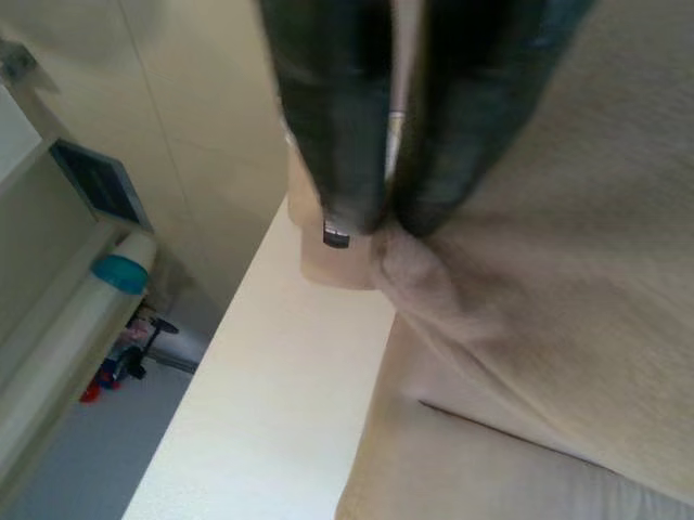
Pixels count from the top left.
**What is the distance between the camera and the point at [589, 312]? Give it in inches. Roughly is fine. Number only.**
4

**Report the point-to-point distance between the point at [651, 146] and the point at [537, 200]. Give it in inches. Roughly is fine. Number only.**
1

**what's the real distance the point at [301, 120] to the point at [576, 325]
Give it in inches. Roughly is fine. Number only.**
3

